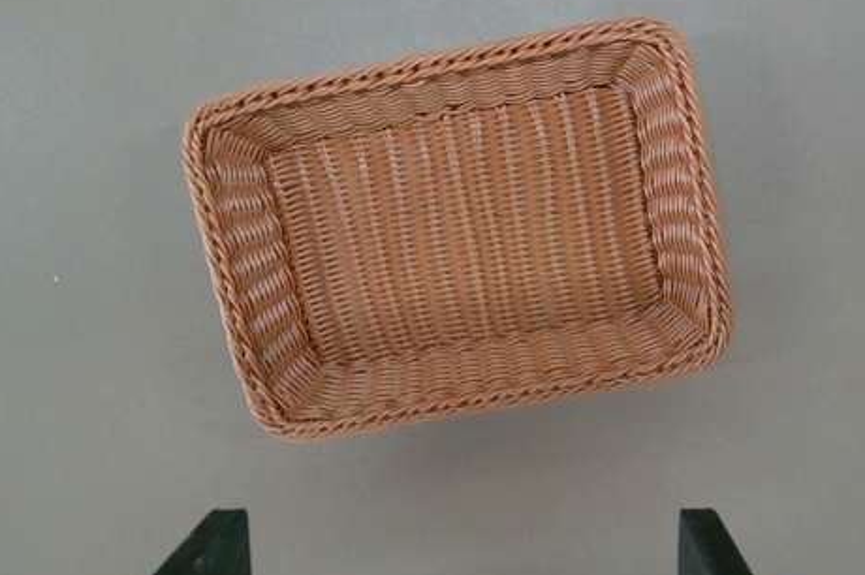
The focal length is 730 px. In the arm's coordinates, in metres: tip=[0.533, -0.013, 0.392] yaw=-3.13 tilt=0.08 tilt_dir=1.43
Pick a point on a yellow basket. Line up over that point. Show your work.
Yellow basket: at (474, 228)
Where the gripper would land: (504, 246)
Gap right in the picture ≈ -0.022 m
Gap up in the picture ≈ 0.014 m
Picture right, in the arm's axes = (cos(yaw), sin(yaw)) = (cos(-3.13), sin(-3.13)) = (-1.000, -0.012)
Picture up, in the arm's axes = (-sin(yaw), cos(yaw)) = (0.012, -1.000)
Move = gap right × picture right + gap up × picture up = -0.022 × (-1.000, -0.012) + 0.014 × (0.012, -1.000) = (0.022, -0.014) m
Target = tip + move = (0.533, -0.013) + (0.022, -0.014) = (0.555, -0.027) m
Length of the move = √(0.022² + (-0.014)²) = 0.026 m
Lined up before the move (within 0.02 m)? 0.026 ≥ 0.02, so no
